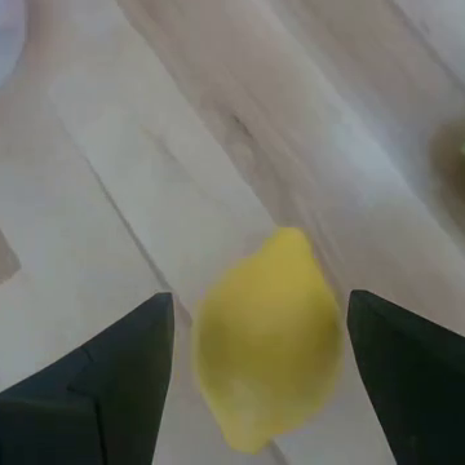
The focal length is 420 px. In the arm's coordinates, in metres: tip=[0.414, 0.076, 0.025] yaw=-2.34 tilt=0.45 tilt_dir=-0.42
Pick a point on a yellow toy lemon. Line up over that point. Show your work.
Yellow toy lemon: pixel (268, 339)
Going straight down, the gripper lands at: (265, 304)
Error right in the image ≈ 0.001 m
Error up in the image ≈ -0.009 m
Image right, in the arm's axes = (cos(yaw), sin(yaw)) = (cos(-2.34), sin(-2.34)) = (-0.696, -0.718)
Image up, in the arm's axes = (-sin(yaw), cos(yaw)) = (0.718, -0.696)
Move = error right × image right + error up × image up = 0.001 × (-0.696, -0.718) + (-0.009) × (0.718, -0.696) = (-0.007, 0.006) m
Target = tip + move = (0.414, 0.076) + (-0.007, 0.006) = (0.407, 0.082) m
Length of the move = √((-0.007)² + 0.006²) = 0.009 m
Already lined up (within 0.02 m)? 0.009 < 0.02, so yes
